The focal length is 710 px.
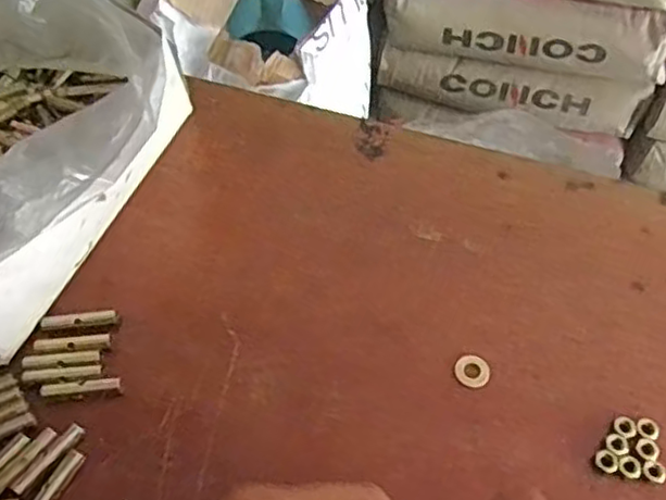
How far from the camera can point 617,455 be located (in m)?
0.322

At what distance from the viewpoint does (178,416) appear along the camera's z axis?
0.336 metres

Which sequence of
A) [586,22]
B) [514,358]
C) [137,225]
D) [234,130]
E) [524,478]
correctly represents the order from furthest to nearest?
[586,22], [234,130], [137,225], [514,358], [524,478]

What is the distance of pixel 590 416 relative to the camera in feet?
1.106

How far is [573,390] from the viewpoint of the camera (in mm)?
345

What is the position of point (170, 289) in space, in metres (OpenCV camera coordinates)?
(-0.085, 0.021, 0.372)

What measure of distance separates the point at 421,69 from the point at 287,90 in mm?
523

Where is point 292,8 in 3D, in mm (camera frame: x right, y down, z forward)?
(-38, -231, 676)

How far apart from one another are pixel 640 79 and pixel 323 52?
1.958ft

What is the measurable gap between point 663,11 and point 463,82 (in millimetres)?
289

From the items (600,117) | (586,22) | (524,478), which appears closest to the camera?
(524,478)

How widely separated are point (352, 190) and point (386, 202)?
0.022 metres

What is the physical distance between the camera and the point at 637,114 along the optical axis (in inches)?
42.23

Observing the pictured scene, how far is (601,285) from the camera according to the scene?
379 millimetres

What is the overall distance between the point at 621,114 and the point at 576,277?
783 millimetres

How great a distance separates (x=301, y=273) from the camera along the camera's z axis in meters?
0.385

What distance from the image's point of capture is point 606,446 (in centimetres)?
32.5

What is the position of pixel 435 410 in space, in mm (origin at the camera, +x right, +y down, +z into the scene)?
(50, 78, 341)

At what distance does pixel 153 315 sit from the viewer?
363 mm

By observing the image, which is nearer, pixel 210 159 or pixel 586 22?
pixel 210 159

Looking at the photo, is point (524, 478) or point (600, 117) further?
point (600, 117)

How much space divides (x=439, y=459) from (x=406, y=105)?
2.928 ft

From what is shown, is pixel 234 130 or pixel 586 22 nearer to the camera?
pixel 234 130
